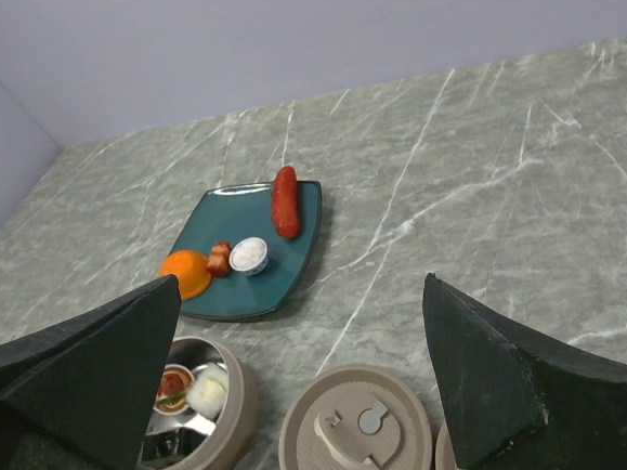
> Looking at this photo, would you say the spot at (560, 279) is nearer to the camera than the spot at (317, 63)? Return JSON.
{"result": true}
> Using depth, how far is the spot at (186, 17) from the spot at (413, 198), in cm? Return JSON.
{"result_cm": 43.1}
> Quick check: how far is the spot at (317, 63) from the spot at (560, 279), in cm? Return JSON.
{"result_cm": 44.2}
> Please tell me whether the spot at (413, 198) or the spot at (132, 129) is farther from the camera. Return JSON.
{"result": "spot at (132, 129)"}
> How far off is the spot at (525, 371) from the spot at (623, 205), in cm? Return JSON.
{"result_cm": 37.5}
> Pick the nearer of the spot at (186, 17) and the spot at (623, 205). Return JSON.
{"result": "spot at (623, 205)"}
